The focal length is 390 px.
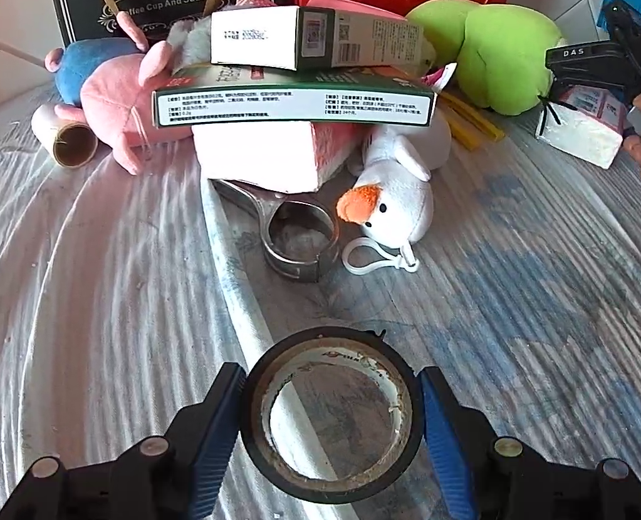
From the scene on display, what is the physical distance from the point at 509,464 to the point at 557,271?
21.2cm

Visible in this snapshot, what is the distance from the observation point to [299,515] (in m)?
0.146

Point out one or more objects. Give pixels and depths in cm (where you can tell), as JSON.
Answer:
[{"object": "metal strainer", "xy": [297, 239], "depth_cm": 24.5}, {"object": "tissue pack", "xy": [583, 133], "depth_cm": 28.7}, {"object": "pink plush", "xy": [122, 102], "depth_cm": 24.6}, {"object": "cardboard tube", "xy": [69, 142], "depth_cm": 28.1}, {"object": "white duck plush", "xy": [395, 196], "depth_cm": 21.7}, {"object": "black tape roll", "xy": [332, 484]}]

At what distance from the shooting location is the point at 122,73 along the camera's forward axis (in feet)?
0.795

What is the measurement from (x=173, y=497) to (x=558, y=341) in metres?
0.225

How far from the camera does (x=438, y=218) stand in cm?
26.3

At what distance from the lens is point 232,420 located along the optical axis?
10.4 cm

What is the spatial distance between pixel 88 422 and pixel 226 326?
0.098 m

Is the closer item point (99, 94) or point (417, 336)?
point (417, 336)

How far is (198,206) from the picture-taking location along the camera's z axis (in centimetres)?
26.4

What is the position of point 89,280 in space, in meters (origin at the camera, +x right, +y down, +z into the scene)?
(-0.153, 0.012, 0.222)

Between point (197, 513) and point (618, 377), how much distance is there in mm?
248

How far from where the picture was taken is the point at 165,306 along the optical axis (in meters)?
0.214

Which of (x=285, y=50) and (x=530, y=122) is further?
(x=530, y=122)

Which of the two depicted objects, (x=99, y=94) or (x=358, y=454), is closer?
(x=358, y=454)

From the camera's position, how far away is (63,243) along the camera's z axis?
0.233 meters

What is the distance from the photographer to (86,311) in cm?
20.8

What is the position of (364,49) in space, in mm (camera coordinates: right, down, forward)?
(27, -131, 213)
